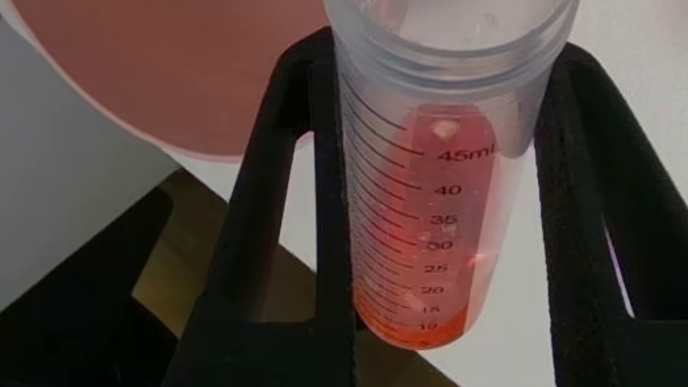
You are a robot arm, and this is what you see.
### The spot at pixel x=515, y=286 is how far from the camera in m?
~0.332 meters

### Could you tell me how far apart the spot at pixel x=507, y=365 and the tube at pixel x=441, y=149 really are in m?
~0.264 meters

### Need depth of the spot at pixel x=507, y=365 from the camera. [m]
~0.360 meters

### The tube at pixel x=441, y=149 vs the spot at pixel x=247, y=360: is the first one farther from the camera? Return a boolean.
True

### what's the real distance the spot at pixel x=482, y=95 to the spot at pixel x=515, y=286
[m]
~0.238 meters

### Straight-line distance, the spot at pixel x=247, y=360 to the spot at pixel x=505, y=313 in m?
~0.276 meters

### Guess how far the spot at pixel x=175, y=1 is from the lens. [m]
~0.290 meters

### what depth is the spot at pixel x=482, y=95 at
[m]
~0.104 meters

